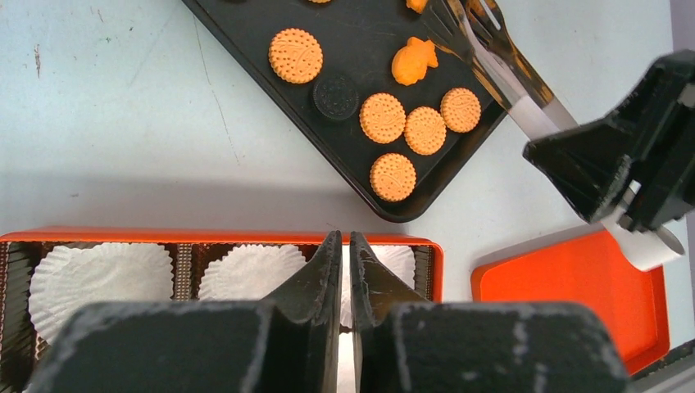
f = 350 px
The black tray at 363,29 right of the gripper?
=> yes
how far in front of the tool tip is the orange lid at 580,272, along the approach
(Unit: m)
=> 0.132 m
In the direction the fingers point, how far is the black tray at 363,29 ahead of the jaws in m?
=> 0.268 m
How much do the fingers need to go left or right to get in line with the orange lid at 580,272 in m?
=> right 0.304 m
